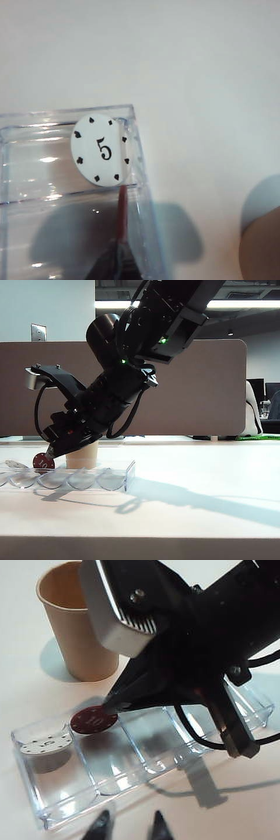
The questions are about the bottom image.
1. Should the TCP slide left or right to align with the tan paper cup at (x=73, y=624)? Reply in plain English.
Left, I think.
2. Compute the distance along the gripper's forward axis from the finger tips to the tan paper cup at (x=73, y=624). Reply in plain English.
0.22 meters.
